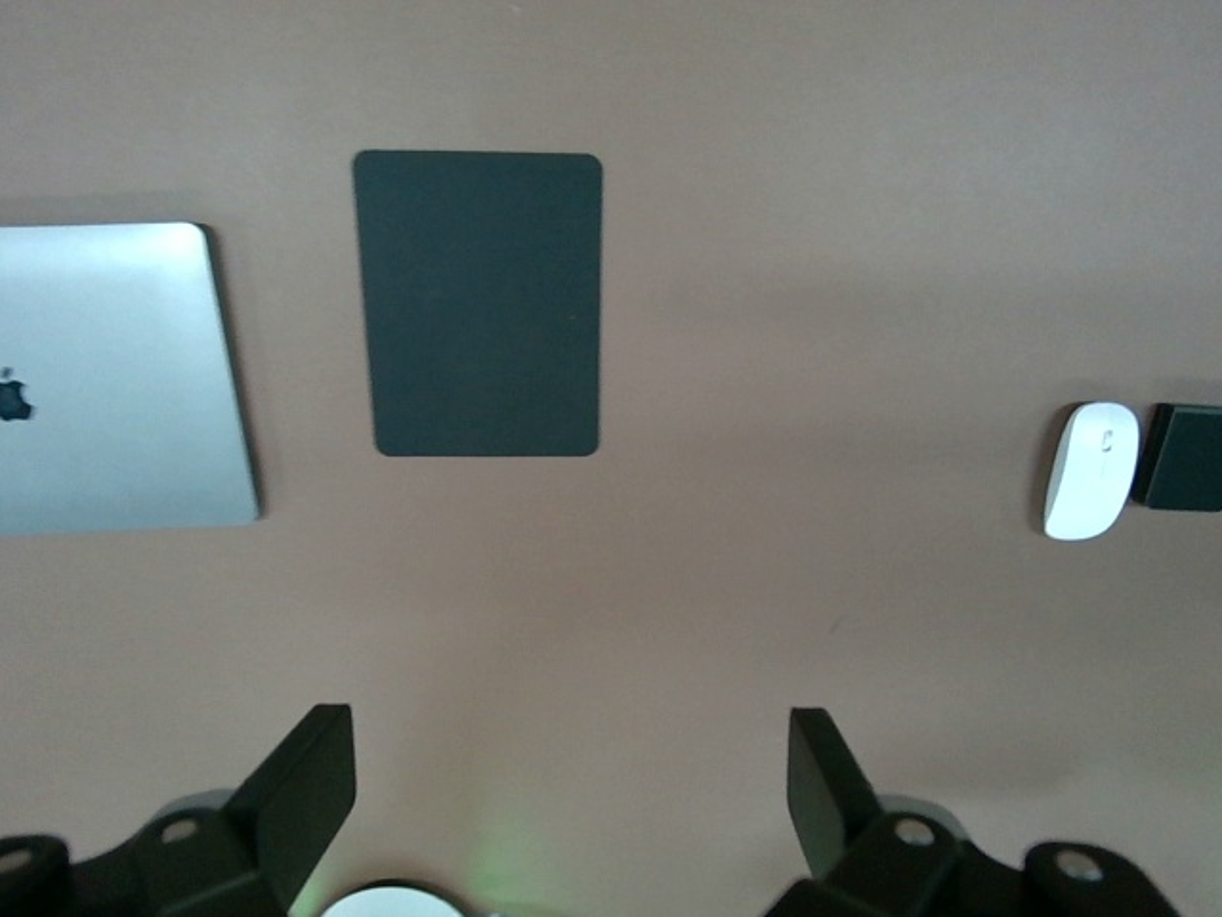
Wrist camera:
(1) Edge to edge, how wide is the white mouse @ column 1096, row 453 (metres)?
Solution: roughly 0.063 metres
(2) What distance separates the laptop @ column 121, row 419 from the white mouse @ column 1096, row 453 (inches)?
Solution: roughly 28.0 inches
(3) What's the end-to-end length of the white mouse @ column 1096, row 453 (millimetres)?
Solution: roughly 110 millimetres
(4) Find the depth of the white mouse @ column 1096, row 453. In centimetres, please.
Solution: roughly 55.5 centimetres
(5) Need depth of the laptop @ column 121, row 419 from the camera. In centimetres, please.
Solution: roughly 51.4 centimetres
